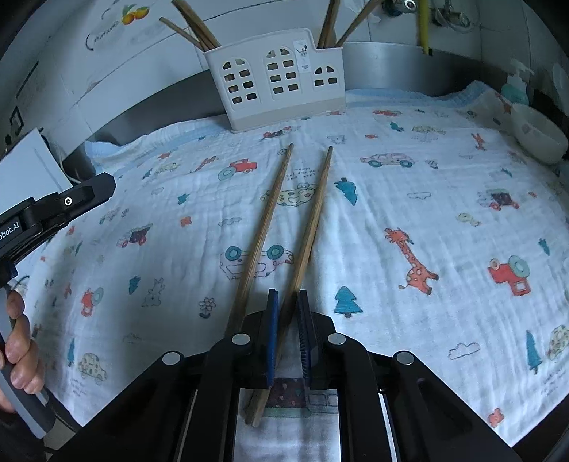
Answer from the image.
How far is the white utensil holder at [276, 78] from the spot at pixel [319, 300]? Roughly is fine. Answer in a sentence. Measured point to point, the white utensil holder at [276, 78] and the spot at pixel [319, 300] are 0.29 meters apart.
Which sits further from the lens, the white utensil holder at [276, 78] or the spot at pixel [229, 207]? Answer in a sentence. Of the spot at pixel [229, 207] and the white utensil holder at [276, 78], the more remote from the camera is the white utensil holder at [276, 78].
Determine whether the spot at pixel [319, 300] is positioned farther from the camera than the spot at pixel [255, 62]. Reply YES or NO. NO
